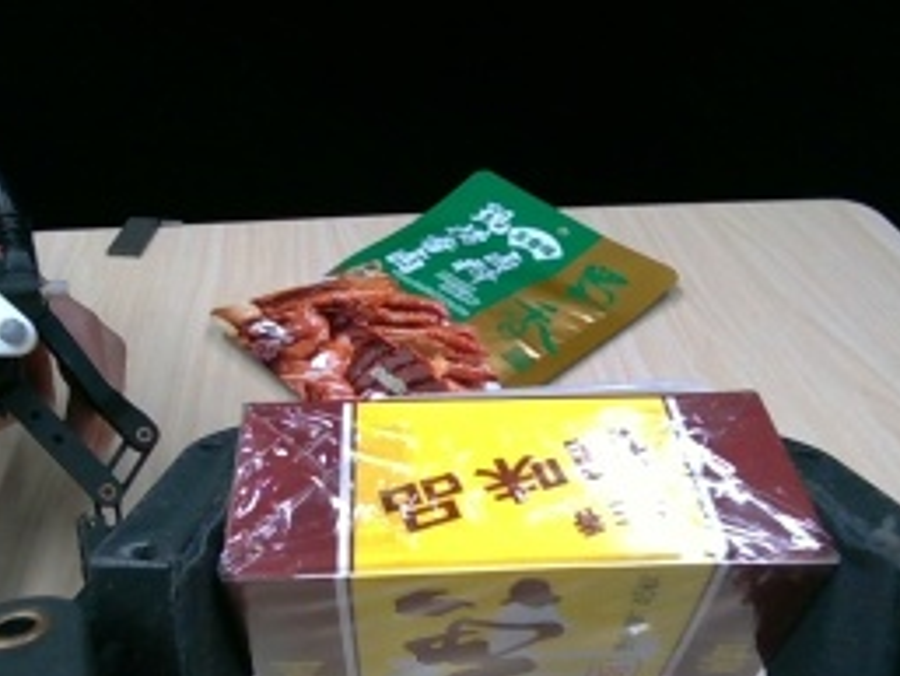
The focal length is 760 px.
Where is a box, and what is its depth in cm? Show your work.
Location: (523, 569)
Opposite edges: (243, 616), (796, 616)
Size in the image = 796 - 243 = 553 px
True size ~ 5.6 cm
Distance = focal length * true size / size in the image = 760 * 5.6 / 553 = 7.7 cm
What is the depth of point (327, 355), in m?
0.390
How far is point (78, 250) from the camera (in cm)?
48.3
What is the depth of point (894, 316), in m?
0.445
